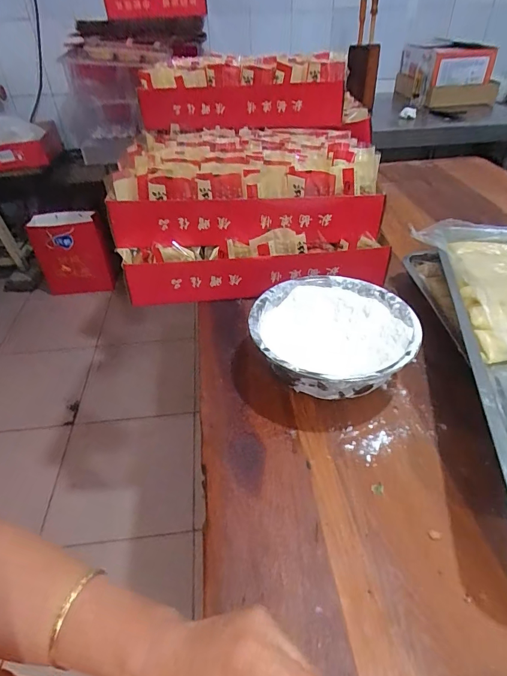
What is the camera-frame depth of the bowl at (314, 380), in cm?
57.2
